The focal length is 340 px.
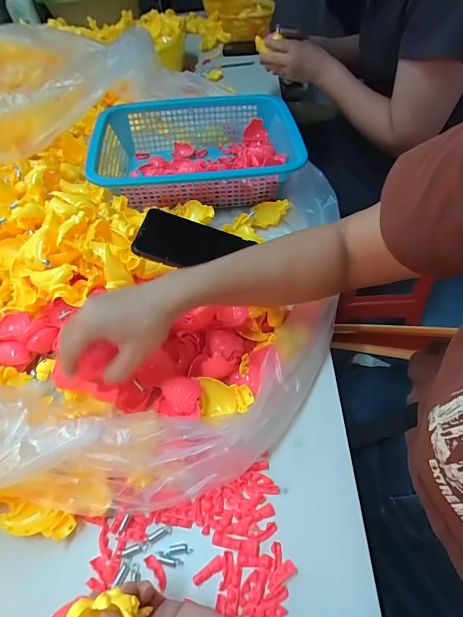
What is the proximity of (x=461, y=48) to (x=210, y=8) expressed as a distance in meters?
0.852

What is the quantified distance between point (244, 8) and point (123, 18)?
0.393m

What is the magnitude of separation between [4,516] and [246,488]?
0.243 m

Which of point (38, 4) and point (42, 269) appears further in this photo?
point (38, 4)

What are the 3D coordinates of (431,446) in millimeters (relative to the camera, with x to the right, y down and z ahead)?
(171, 118, 293)

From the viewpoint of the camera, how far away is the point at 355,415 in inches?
16.53

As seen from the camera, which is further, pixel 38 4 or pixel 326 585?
pixel 38 4

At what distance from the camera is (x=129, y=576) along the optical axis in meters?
0.316

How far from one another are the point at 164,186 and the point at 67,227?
0.544 ft

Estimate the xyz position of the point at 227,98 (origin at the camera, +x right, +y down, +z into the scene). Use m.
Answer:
(-0.007, -0.398, 0.653)

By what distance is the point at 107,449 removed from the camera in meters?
0.328

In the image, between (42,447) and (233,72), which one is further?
(233,72)

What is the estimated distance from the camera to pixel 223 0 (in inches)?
42.63

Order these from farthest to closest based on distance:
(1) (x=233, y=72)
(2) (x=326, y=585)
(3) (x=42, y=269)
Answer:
1. (1) (x=233, y=72)
2. (3) (x=42, y=269)
3. (2) (x=326, y=585)

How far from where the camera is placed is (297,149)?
1.818 ft

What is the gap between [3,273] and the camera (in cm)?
49.5

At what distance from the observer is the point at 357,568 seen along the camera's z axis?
1.021 ft

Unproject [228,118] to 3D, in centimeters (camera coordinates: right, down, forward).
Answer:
(-0.6, -37.6, 68.2)

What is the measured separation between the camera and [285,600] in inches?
11.84

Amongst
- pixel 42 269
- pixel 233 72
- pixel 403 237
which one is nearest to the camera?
pixel 403 237

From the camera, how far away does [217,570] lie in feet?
1.038

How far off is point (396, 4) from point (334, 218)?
386mm

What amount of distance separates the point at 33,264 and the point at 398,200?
1.358 feet
